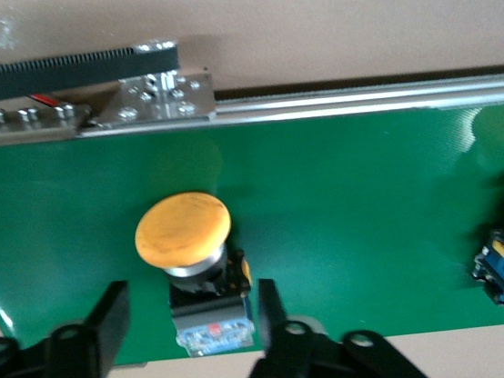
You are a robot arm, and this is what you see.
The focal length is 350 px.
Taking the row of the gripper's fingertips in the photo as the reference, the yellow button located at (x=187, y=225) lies above it.
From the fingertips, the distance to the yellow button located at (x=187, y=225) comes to 0.04 meters.
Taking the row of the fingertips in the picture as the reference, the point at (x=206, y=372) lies below it.
